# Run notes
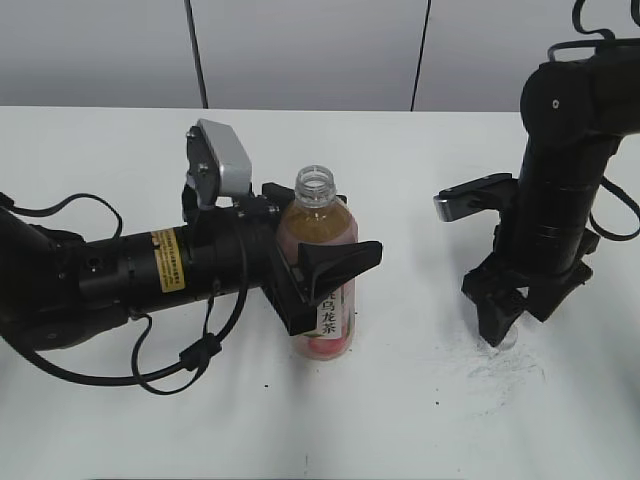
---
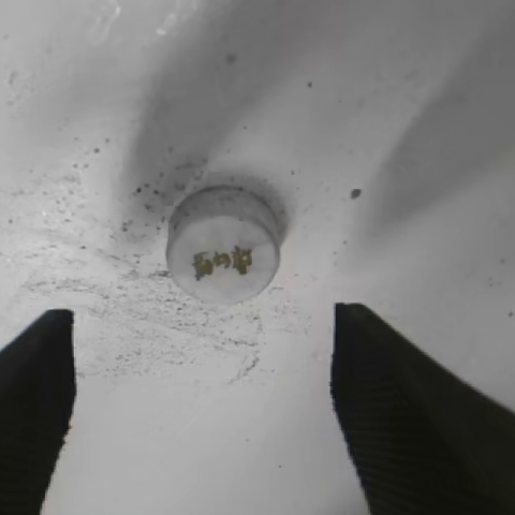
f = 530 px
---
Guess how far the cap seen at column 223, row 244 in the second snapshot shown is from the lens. 12.8 cm
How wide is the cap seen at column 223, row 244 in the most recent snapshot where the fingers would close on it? 2.7 cm
